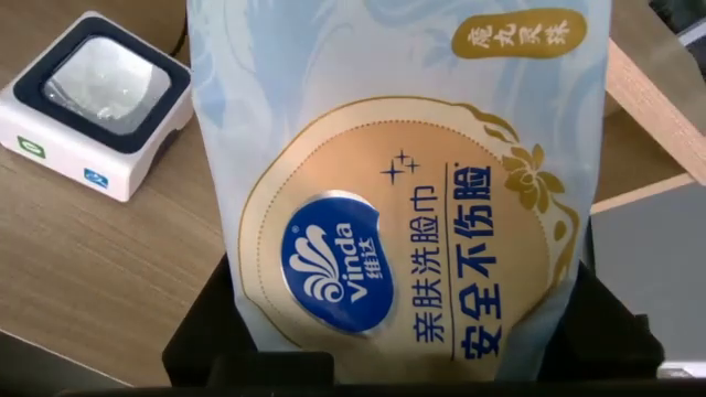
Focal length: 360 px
Give me the depth of the spot at pixel (91,239).
(A) 606 mm
(B) 1280 mm
(C) 287 mm
(D) 136 mm
C
For my depth test, please say which of the spot at pixel (177,233) and the scanner @ (94,105) is the farther object.
(A) the scanner @ (94,105)
(B) the spot at pixel (177,233)
B
how far away is the spot at pixel (137,204) from the camera in this shot
(A) 579 mm
(B) 313 mm
B
The spot at pixel (177,233) to the scanner @ (94,105), how far?
(A) 64 mm
(B) 121 mm
B
Measured from the camera, is the spot at pixel (185,246) farther than the spot at pixel (623,68)?
(A) No
(B) Yes
B
What's the distance from my viewpoint to the spot at pixel (77,214)?
(A) 288 mm
(B) 164 mm
(C) 505 mm
(D) 886 mm
A
So how far away from us is the spot at pixel (173,227) in this picture?
(A) 322 mm
(B) 670 mm
A
